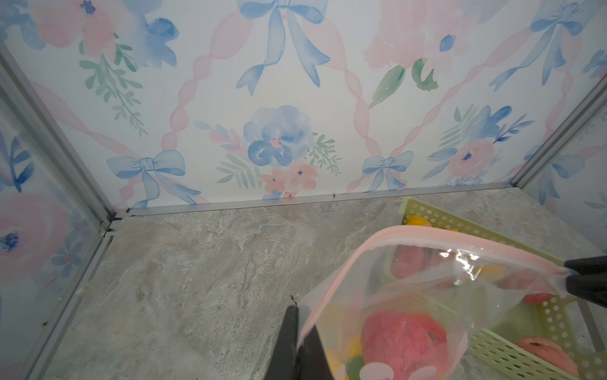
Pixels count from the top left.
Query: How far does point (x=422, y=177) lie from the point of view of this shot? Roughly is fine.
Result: Looks like 63 centimetres.
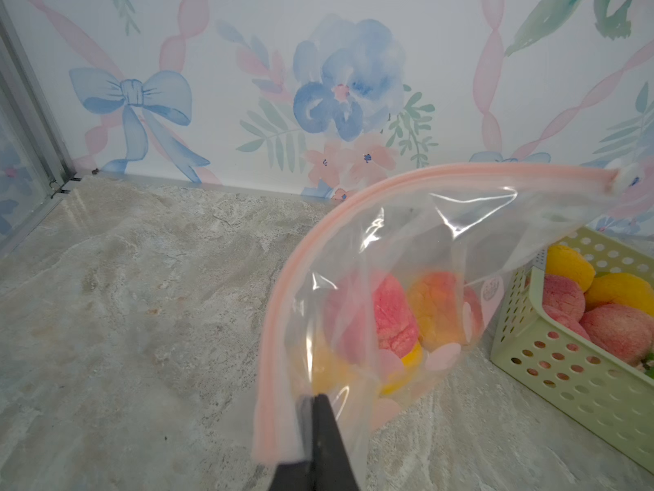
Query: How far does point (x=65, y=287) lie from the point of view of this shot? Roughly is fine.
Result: Looks like 25 centimetres.
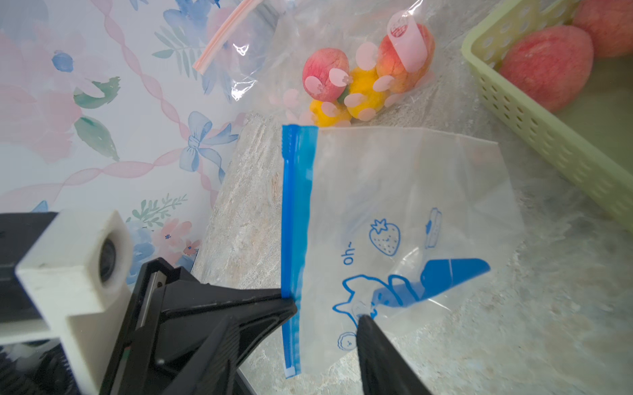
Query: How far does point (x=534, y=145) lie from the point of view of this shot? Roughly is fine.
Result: Looks like 23 centimetres.
